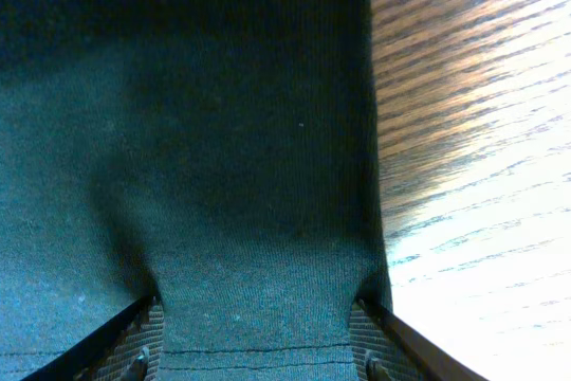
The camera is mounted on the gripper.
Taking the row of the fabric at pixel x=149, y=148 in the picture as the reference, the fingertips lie below it.
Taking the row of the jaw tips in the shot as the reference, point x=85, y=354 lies below it.
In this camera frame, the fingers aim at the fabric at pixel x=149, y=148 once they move up.
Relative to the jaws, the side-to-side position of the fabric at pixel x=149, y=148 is 2.2 centimetres to the left.
